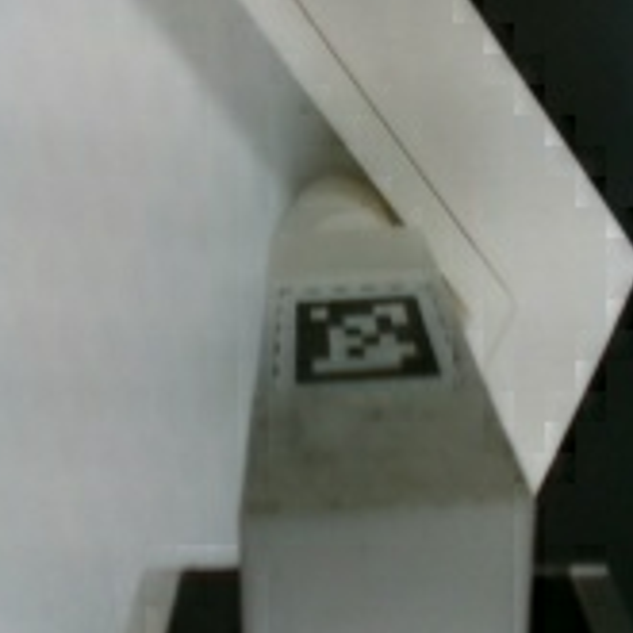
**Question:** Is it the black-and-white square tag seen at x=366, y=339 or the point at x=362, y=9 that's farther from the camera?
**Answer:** point at x=362, y=9

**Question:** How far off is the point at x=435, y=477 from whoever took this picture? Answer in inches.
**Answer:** 2.4

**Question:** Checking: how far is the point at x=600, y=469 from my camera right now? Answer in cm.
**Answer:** 16.8

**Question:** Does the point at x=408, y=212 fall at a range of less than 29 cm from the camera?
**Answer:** yes

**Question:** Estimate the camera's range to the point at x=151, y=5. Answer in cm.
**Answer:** 14.1

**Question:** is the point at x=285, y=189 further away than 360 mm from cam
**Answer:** no

